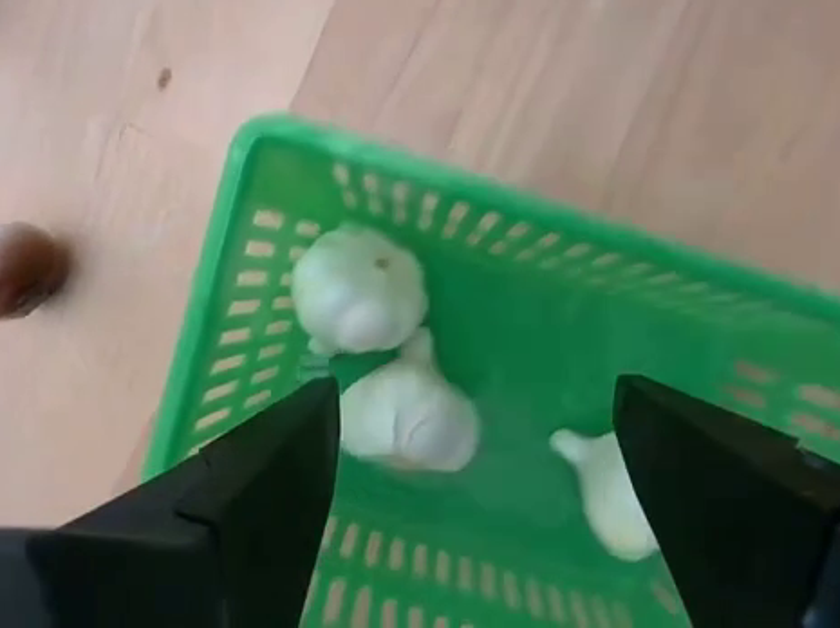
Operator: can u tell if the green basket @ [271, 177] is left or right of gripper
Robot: left
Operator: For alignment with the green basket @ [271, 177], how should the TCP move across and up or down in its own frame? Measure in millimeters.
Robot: 42 mm left, then 39 mm up
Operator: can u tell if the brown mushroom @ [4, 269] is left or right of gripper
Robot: left
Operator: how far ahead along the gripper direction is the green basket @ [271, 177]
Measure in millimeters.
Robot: about 30 mm
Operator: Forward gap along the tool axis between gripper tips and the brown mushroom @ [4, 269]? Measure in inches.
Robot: about 2 in
